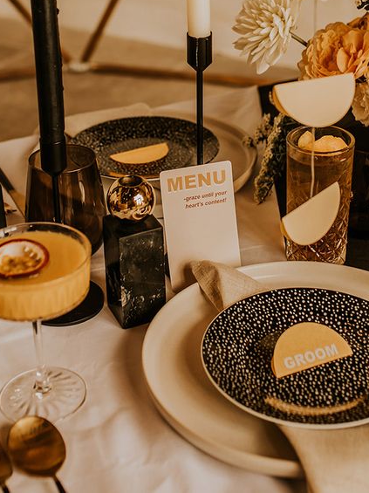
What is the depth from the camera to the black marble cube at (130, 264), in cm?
90.1
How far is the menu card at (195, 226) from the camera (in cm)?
97.8
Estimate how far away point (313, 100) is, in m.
0.932
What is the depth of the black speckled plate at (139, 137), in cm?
131.6
